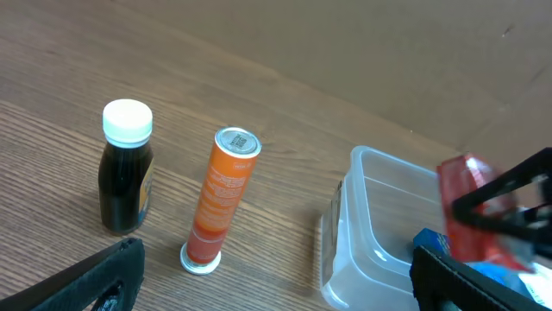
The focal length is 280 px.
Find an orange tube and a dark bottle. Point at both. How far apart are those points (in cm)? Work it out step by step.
Orange tube: pixel (222, 199), depth ≈ 17.5 cm
Dark bottle: pixel (125, 168), depth ≈ 19.0 cm
Gap across the image ≈ 7.2 cm
Depth gap = 19.0 - 17.5 = 1.5 cm
Total distance = sqrt(gap across the image^2 + depth gap^2) = sqrt(7.2^2 + 1.5^2) = 7.4 cm
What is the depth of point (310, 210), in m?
0.335
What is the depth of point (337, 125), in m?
0.519
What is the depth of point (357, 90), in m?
0.597
